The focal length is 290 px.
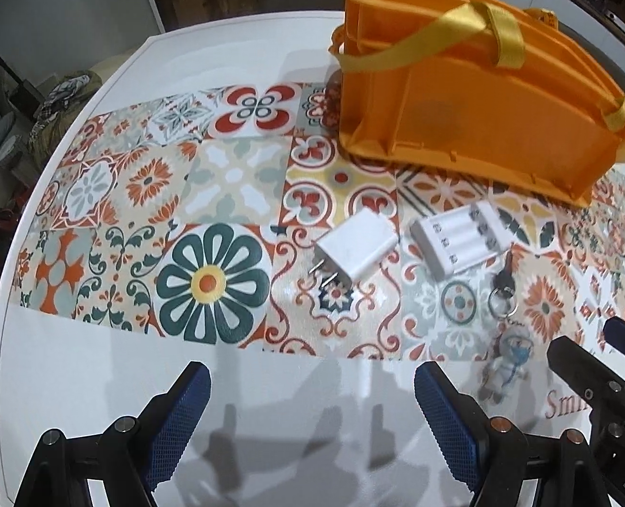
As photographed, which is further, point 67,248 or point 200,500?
point 67,248

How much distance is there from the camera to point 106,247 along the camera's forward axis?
223 mm

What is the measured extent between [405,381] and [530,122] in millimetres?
222

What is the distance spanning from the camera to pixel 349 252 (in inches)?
7.33

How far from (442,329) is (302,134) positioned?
0.685 ft

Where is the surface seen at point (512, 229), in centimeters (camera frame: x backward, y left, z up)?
(-22.0, -18.1, 2.7)

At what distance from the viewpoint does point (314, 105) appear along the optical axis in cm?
28.4

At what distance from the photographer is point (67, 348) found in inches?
7.23

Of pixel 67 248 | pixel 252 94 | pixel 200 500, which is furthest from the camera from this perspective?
pixel 252 94

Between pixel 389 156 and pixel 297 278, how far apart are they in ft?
0.41

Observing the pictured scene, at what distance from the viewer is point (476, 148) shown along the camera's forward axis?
0.714 ft

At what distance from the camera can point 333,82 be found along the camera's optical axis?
0.996ft

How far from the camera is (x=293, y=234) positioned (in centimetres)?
21.9

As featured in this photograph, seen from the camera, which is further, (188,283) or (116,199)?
(116,199)

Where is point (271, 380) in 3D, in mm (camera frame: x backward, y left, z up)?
(-176, 27, -82)

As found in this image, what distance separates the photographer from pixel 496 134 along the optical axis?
195mm

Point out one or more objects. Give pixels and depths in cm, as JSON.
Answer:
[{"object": "white plug adapter", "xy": [358, 246], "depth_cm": 18.8}, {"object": "white battery charger", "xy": [456, 239], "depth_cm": 20.7}, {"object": "small figure charm", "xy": [503, 368], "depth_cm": 15.8}, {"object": "orange rigid tote", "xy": [473, 106], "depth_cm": 17.4}, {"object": "round white table", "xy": [125, 391], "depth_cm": 17.1}]

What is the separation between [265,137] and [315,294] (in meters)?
0.16
